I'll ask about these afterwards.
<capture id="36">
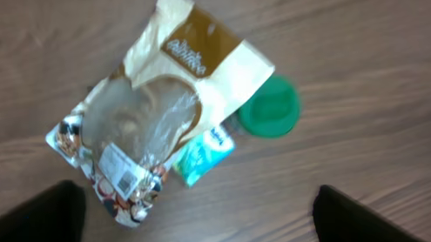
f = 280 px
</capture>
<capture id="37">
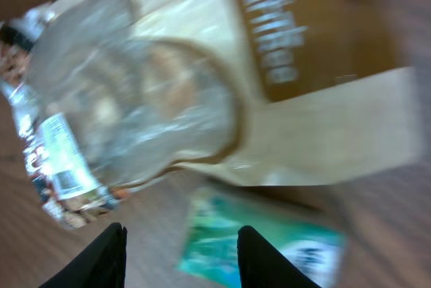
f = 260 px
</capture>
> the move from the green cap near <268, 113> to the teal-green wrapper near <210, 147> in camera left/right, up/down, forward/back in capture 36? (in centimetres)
left by 5.6; down by 4.1; forward by 4.3
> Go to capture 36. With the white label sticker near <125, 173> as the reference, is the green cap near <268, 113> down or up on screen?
up
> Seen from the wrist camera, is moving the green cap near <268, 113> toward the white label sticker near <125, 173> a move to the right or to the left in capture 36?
left
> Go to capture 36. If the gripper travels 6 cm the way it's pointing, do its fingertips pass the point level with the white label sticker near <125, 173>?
No.
